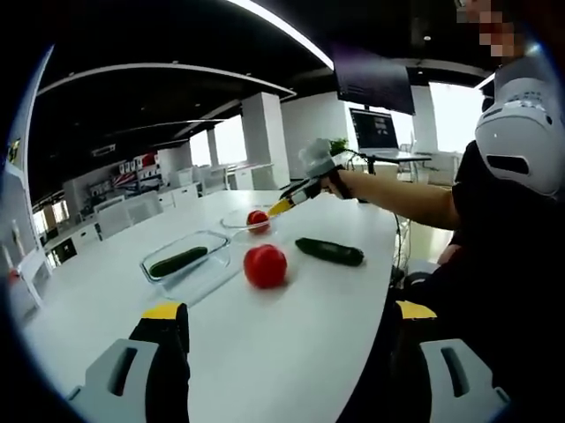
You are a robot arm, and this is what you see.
**Quick one: the surface at 254,174 or the surface at 364,120, which is farther out from the camera? Tell me briefly.**
The surface at 254,174 is the farther one.

**Quick one: the surface at 161,101 or the surface at 223,264, which is farther out from the camera? Tell me briefly.**
The surface at 161,101 is the farther one.

**Quick one: the surface at 229,122 or the surface at 373,185, which is farther out from the camera? Tell me briefly.**
The surface at 229,122 is the farther one.

